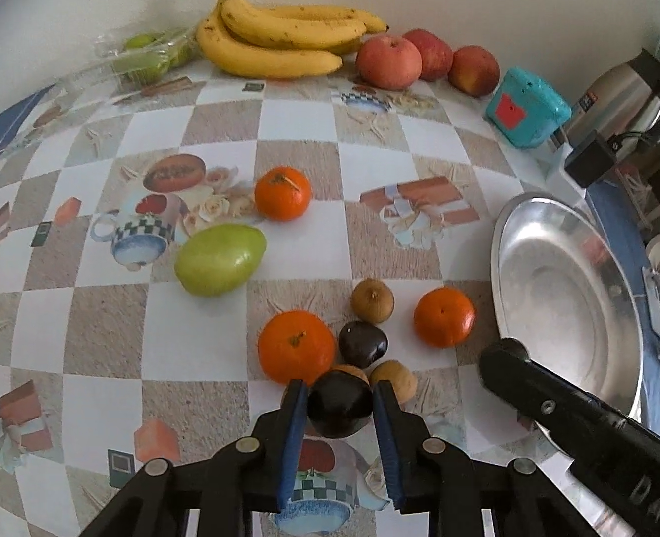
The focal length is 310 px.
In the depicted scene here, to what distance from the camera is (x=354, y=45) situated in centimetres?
29.0

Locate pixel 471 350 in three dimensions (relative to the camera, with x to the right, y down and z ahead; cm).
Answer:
(9.8, 5.4, 18.8)

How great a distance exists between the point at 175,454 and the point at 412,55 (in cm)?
40.2

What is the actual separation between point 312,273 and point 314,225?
0.036 metres

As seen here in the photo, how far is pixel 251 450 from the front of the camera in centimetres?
7.0

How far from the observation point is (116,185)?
200 mm

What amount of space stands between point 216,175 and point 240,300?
10.3 cm

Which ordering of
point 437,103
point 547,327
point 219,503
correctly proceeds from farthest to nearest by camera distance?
point 437,103 > point 547,327 > point 219,503

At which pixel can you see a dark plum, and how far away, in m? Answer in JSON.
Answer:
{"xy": [339, 407], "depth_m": 0.110}

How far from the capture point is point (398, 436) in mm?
80

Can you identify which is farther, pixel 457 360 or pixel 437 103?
pixel 437 103

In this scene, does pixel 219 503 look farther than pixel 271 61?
No

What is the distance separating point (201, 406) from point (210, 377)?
0.70 inches

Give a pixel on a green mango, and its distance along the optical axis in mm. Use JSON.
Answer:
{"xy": [220, 259], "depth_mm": 153}

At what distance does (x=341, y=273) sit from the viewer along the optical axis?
0.645 ft

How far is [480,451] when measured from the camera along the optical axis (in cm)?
15.7

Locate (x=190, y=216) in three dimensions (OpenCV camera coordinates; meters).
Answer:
(-0.098, -0.039, 0.198)

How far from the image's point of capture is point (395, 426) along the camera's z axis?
0.085 meters

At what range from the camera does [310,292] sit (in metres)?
0.188

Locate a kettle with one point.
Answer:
[629,92]

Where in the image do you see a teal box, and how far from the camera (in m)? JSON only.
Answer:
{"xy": [527, 107], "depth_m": 0.266}
